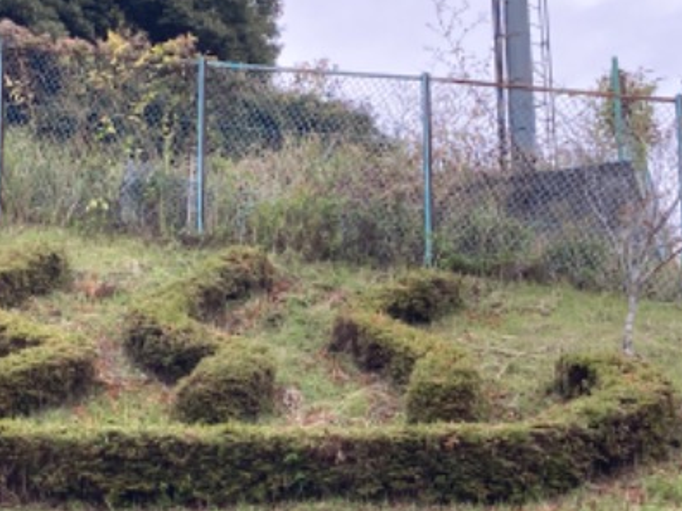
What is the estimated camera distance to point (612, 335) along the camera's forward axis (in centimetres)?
792

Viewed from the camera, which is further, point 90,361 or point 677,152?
point 677,152

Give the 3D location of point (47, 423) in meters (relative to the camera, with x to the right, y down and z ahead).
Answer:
(-1.36, 0.78, 5.58)

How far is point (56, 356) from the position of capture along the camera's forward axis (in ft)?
20.3

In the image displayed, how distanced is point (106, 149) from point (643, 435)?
17.8 ft

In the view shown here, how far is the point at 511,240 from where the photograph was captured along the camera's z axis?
9.30 metres

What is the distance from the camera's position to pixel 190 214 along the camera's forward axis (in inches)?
374

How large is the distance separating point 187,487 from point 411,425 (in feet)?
3.45

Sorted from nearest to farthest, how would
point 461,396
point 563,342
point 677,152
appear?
point 461,396 < point 563,342 < point 677,152

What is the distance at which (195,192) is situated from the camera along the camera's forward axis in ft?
31.2

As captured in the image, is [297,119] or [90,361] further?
[297,119]

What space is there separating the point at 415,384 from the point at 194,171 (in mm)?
3979

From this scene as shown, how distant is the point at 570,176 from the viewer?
9.35 metres

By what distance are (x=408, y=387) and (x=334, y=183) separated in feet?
11.0

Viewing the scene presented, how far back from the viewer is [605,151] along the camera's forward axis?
9303mm

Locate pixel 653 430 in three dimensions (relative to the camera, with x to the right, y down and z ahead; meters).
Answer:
(1.46, 0.83, 5.85)

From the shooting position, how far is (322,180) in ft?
31.0

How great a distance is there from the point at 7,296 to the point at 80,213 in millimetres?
2133

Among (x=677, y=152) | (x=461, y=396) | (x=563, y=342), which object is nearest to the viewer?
(x=461, y=396)

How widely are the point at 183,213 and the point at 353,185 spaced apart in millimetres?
1329

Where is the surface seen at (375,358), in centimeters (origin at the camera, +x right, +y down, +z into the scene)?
(20, 59, 706)

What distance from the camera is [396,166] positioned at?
30.8 ft

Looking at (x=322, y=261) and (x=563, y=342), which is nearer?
(x=563, y=342)
